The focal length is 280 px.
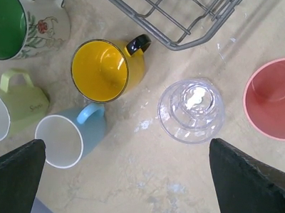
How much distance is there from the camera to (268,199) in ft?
0.270

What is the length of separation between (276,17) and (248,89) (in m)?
0.148

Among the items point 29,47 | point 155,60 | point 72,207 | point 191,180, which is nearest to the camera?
point 29,47

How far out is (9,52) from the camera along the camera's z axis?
0.416m

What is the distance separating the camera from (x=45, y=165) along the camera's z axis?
557 millimetres

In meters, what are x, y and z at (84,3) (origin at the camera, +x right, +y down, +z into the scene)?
(-0.097, -0.171, 0.454)

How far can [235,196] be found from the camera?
4.33 inches

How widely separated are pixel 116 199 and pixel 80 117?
209 mm

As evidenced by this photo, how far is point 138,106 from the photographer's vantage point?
1.531 ft

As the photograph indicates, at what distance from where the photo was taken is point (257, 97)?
38.3cm

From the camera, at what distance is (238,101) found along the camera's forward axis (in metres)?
0.415

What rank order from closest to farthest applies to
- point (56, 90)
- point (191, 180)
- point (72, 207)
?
point (191, 180)
point (56, 90)
point (72, 207)

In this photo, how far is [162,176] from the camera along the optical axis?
0.483 meters

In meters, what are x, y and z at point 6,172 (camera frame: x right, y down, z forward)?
(-0.052, 0.025, 0.106)

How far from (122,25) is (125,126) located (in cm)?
17.0

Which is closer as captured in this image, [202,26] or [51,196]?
[202,26]

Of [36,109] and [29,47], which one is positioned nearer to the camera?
[29,47]

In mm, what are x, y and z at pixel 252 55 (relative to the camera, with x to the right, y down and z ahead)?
(157, -74, 394)

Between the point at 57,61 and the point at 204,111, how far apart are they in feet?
0.891

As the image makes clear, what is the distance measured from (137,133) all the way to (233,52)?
0.664ft

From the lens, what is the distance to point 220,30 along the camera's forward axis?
0.400 m

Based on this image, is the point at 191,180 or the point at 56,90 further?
the point at 56,90

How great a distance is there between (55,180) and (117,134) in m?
0.176
